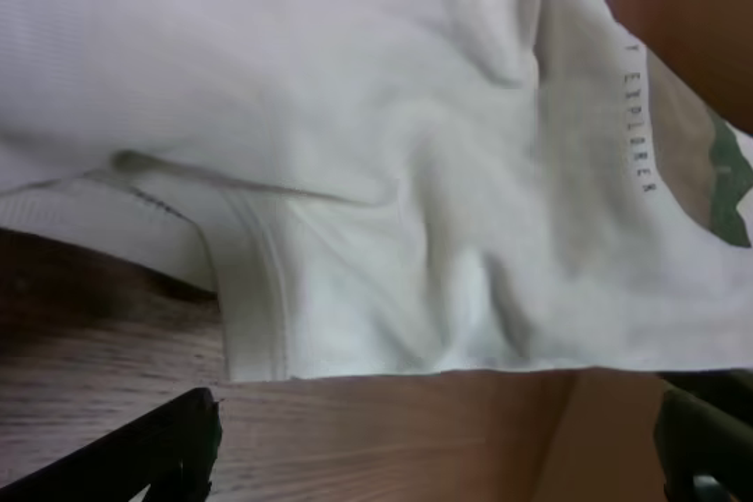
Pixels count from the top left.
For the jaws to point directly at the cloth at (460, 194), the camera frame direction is up.
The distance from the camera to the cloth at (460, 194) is 13.2 centimeters.
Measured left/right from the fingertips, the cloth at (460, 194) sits 0.6 centimeters right.
